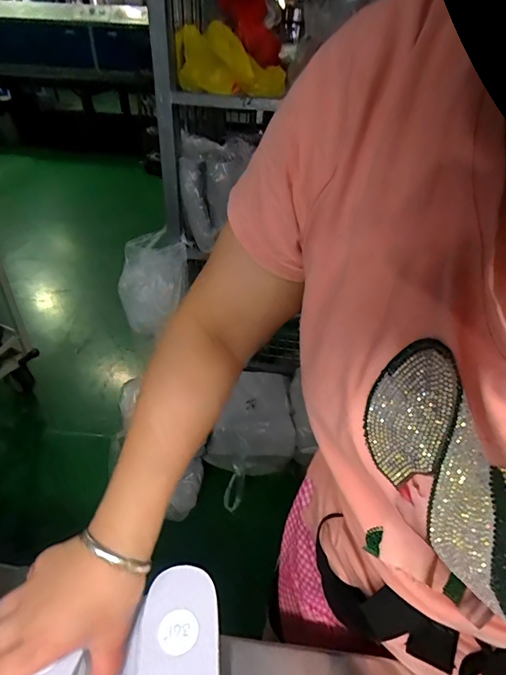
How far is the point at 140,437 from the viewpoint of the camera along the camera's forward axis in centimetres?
31.3

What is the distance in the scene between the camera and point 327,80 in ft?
0.714

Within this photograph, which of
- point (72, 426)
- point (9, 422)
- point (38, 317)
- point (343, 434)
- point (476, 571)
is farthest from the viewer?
point (38, 317)

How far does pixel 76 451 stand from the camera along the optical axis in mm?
1421

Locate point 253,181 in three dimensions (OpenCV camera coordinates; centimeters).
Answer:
(0.0, -9.9, 26.8)

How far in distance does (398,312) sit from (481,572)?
0.120 meters

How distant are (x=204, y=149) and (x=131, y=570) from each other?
1.098 metres

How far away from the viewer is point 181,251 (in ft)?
3.852

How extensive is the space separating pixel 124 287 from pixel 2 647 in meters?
1.009

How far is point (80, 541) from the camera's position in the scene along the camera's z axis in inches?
11.94

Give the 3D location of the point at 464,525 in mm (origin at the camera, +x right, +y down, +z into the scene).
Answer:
(97, 86, 194)

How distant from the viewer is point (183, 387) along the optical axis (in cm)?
32.0

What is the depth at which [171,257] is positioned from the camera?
117.4 cm

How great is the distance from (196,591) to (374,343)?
234mm

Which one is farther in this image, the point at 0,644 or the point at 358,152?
the point at 0,644

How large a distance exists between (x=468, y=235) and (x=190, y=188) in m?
1.033

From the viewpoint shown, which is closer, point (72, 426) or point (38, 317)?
point (72, 426)

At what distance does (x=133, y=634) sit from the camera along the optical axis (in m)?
0.297

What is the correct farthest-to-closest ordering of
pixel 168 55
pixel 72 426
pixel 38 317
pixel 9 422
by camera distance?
pixel 38 317 → pixel 72 426 → pixel 9 422 → pixel 168 55

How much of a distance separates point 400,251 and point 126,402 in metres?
1.159

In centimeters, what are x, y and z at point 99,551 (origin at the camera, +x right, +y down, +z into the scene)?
(-10.6, 14.8, 29.1)

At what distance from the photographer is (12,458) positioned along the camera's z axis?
4.527 ft

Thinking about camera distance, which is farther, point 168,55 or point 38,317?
point 38,317
